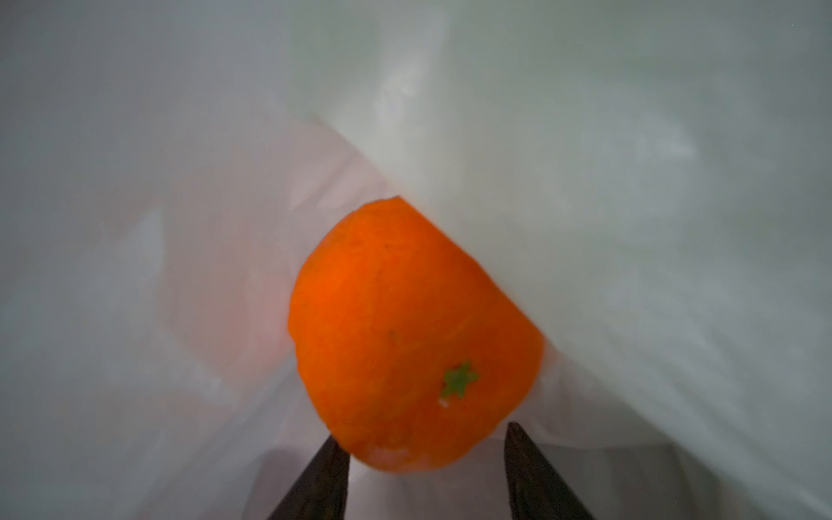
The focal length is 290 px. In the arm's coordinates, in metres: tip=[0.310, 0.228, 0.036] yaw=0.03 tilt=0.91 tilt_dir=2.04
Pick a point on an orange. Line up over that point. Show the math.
Orange: at (420, 351)
Going straight down, the gripper lands at: (419, 438)
Offset right in the image: about 0.013 m
Offset up in the image: about 0.024 m
Image right, in the arm's axes = (cos(yaw), sin(yaw)) = (cos(0.03), sin(0.03)) = (1.000, 0.030)
Image up, in the arm's axes = (-sin(yaw), cos(yaw)) = (-0.030, 1.000)
Move = offset right * image right + offset up * image up = 0.013 * (1.000, 0.030) + 0.024 * (-0.030, 1.000) = (0.012, 0.024) m
Target = tip + move = (0.310, 0.228) + (0.012, 0.024) = (0.322, 0.252) m
Distance to move = sqrt(0.012^2 + 0.024^2) = 0.027 m
Already lined up (within 0.02 m)? 0.027 >= 0.02, so no
